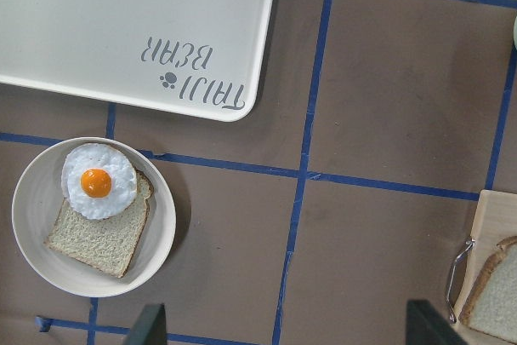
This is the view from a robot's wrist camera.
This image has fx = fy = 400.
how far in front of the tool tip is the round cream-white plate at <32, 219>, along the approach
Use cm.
About 32.5 centimeters, forward only.

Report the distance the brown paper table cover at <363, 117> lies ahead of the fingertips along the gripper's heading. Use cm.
33.6 centimeters from the fingertips.

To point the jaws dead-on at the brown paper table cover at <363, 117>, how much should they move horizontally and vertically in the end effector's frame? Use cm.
To line the gripper up with the brown paper table cover at <363, 117> in its own frame, it should move 12.1 centimeters right and 8.3 centimeters up.

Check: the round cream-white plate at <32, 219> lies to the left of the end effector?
Yep.

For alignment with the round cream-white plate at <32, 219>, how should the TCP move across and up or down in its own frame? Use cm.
To line the gripper up with the round cream-white plate at <32, 219> in its own frame, it should move 28.8 centimeters left and 4.2 centimeters down.

